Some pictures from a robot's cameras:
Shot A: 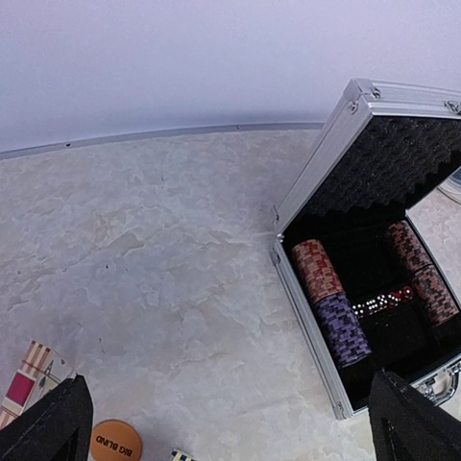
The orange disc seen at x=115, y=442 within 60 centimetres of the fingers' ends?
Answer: Yes.
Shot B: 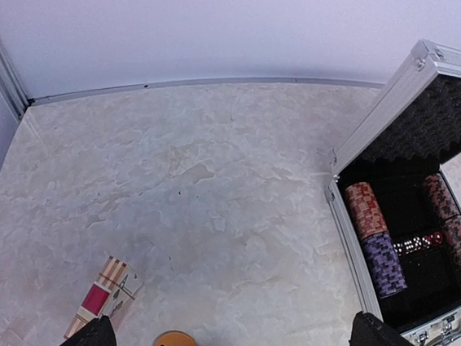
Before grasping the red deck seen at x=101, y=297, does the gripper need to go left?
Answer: Yes.
